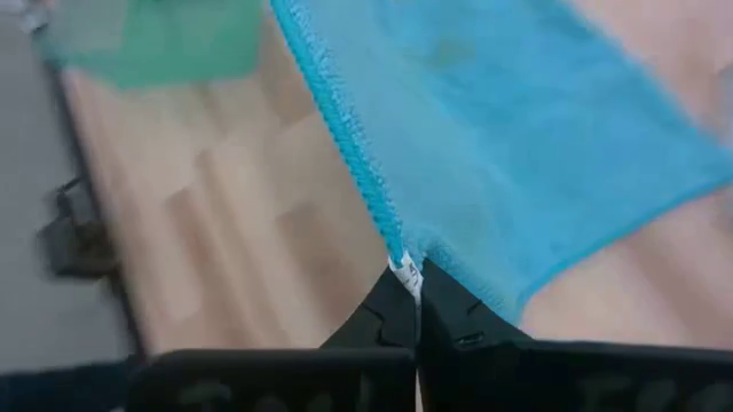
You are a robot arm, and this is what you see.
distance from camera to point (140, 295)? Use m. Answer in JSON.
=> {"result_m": 0.329}
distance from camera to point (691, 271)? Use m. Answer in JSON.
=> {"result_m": 0.269}
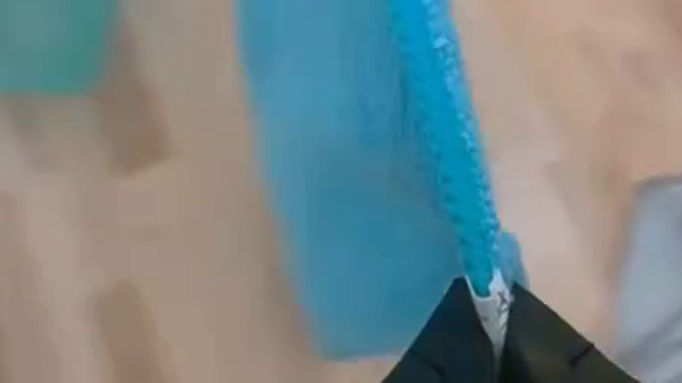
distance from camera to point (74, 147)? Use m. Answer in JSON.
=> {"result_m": 0.457}
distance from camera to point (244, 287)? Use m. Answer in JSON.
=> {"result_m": 0.408}
